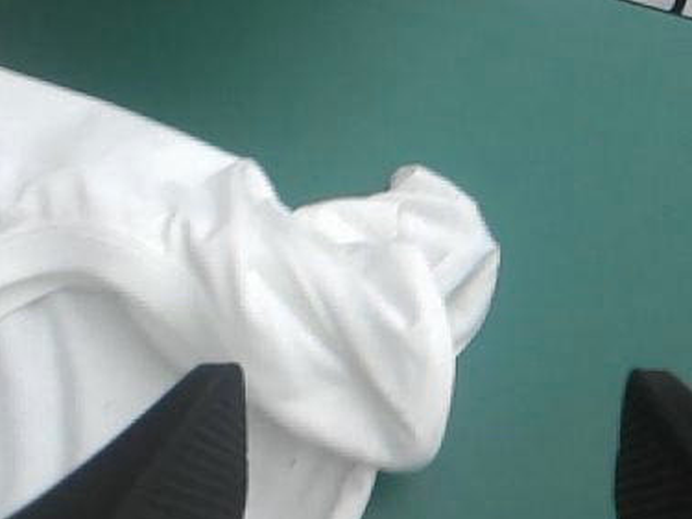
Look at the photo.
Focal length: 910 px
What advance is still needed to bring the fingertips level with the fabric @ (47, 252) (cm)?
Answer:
Approx. 24.0 cm.
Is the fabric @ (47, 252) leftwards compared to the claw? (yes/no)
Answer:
Yes.
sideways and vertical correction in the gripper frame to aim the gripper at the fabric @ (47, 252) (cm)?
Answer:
Left 15.7 cm; down 8.3 cm.
